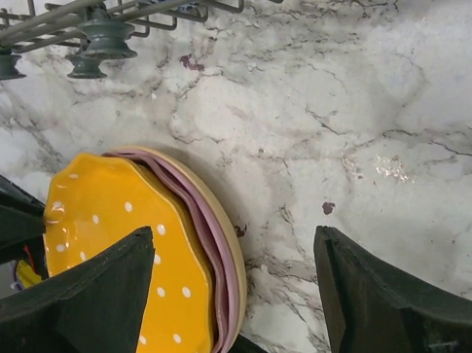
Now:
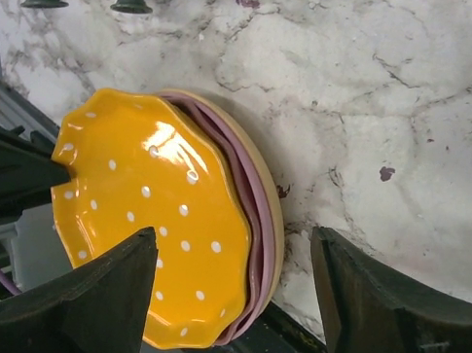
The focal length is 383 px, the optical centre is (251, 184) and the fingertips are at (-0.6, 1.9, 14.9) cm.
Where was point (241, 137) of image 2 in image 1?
[198, 185]
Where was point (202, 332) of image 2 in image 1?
out of view
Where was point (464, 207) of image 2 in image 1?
[394, 231]
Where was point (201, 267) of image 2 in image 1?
[176, 312]
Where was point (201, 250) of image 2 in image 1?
[174, 295]
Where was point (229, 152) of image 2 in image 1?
[188, 202]
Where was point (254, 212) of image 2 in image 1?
[216, 255]
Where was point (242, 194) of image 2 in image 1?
[203, 241]
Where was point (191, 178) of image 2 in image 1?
[160, 229]
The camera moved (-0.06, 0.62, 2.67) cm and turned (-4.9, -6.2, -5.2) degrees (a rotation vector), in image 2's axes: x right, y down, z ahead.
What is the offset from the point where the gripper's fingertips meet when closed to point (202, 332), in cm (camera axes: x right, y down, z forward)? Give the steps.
Same point in image 1: out of view, so can't triangulate
Depth by eye ≈ 28.2 cm
Right of the camera = (x - centre x) × depth / focal length = (202 - 251) × 28.2 / 383 = -3.6 cm
Down from the camera = (y - centre y) × depth / focal length = (332 - 184) × 28.2 / 383 = 10.9 cm
From the fingertips = (right, down, depth) - fingertips = (-3.6, 10.9, 28.2) - (-0.6, 1.9, 14.9) = (-3.0, 9.0, 13.3) cm
Is that point where the fingertips would close? no
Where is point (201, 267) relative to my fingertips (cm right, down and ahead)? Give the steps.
Same point in image 1: (176, 312)
Lens distortion: small
With the camera's turn undone = (176, 312) rotated by (4.9, 6.2, 5.2) degrees = (210, 270)
Disparity in x = 210 - 201 = 9 px, too small to triangulate
Depth by eye ≈ 27.4 cm
Right of the camera = (x - centre x) × depth / focal length = (201 - 251) × 27.4 / 383 = -3.6 cm
Down from the camera = (y - centre y) × depth / focal length = (267 - 184) × 27.4 / 383 = 5.9 cm
From the fingertips = (right, down, depth) - fingertips = (-3.6, 5.9, 27.4) - (-0.6, 1.9, 14.9) = (-3.0, 4.0, 12.5) cm
Is that point where the fingertips would close? no
